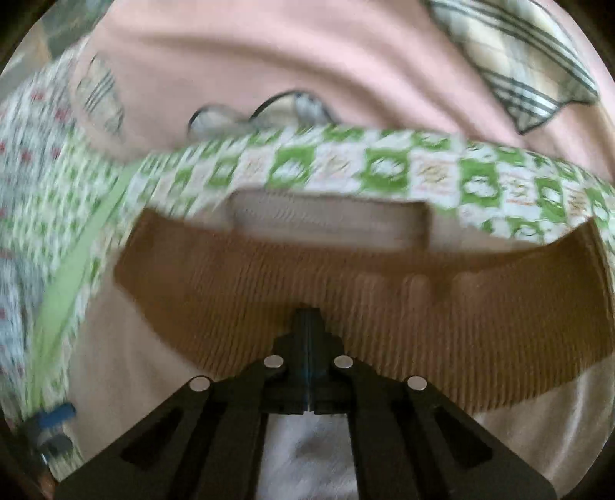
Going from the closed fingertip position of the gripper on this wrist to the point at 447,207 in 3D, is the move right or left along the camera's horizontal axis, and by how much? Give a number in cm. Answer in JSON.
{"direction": "right", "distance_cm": 10.7}

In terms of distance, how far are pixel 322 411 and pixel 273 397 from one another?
17 millimetres

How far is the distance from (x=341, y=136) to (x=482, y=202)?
0.139m

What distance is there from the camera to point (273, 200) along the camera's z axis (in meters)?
0.189

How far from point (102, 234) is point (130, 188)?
0.095m

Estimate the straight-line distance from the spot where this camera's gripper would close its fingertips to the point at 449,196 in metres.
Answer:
0.140

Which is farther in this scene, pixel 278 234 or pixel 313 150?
pixel 313 150

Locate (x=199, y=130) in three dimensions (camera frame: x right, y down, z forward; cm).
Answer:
(-14.5, -16.9, 27.2)

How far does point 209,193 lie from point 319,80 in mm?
163

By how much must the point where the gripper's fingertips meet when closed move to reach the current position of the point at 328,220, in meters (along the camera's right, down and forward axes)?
(0.016, -0.060, 0.040)

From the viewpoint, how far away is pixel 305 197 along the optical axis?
18.7cm

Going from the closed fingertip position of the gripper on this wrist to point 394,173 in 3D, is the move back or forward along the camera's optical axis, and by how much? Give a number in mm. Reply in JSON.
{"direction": "forward", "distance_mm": 44}

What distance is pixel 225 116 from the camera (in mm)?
245

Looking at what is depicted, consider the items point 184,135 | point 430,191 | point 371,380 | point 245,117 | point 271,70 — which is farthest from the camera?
point 184,135

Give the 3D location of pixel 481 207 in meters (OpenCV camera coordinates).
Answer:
(0.137, -0.036, 0.144)

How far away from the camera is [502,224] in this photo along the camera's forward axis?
13.3cm

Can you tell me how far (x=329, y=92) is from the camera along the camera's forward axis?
0.193m

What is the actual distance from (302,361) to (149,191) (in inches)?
13.67

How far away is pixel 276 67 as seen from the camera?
17.9cm

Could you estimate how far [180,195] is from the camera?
0.255 meters

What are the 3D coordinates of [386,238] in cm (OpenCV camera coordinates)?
(5.4, -1.0, 15.0)

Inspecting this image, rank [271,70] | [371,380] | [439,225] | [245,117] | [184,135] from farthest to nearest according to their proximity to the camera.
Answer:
[184,135], [245,117], [271,70], [439,225], [371,380]

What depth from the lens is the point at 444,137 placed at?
0.174 meters

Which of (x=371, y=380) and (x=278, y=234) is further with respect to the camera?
(x=278, y=234)

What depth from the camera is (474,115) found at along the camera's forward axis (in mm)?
156

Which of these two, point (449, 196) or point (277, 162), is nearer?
point (449, 196)

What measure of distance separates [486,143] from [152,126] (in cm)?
45.3
